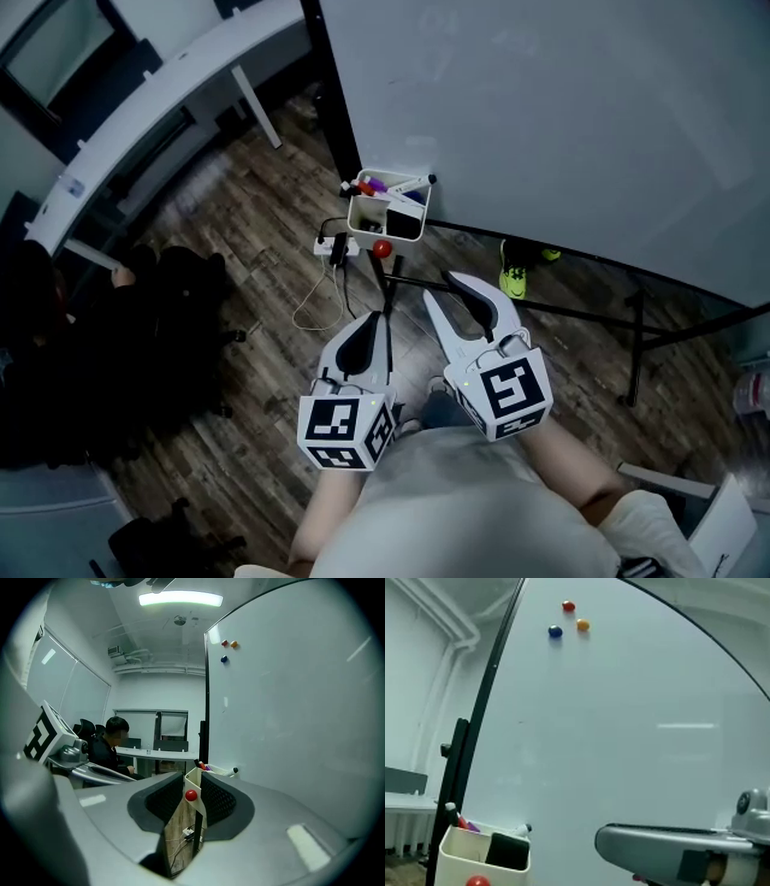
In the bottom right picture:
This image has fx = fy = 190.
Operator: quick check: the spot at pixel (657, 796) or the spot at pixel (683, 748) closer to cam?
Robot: spot at pixel (657, 796)
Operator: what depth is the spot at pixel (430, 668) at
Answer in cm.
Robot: 194.0
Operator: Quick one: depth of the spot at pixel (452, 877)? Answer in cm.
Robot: 14.8
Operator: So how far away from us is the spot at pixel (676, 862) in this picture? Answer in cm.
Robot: 9.4
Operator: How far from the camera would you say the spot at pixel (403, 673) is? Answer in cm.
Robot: 159.1
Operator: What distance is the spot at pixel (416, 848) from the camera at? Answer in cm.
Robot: 148.8
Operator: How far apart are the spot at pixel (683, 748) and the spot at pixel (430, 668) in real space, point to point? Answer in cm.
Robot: 256.0
